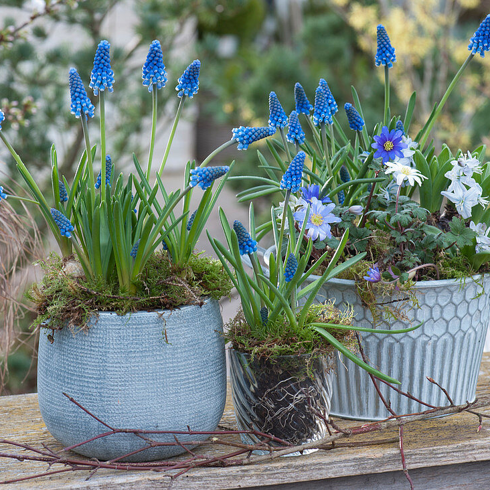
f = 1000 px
Tell me how wide the blue grape hyacinth seen at (102,69) is. Around 1.5 cm.
Could you tell me the width of the flower stem seen at (441,104)? Around 0.4 cm.
how long is the thing, the blue grape hyacinth seen at (102,69) Around 3.8 cm.
Guess how far the blue grape hyacinth seen at (102,69) is from the lens. Around 69.6 cm.
So how far away from us is the flower stem seen at (441,104) in this picture? Around 79.7 cm.
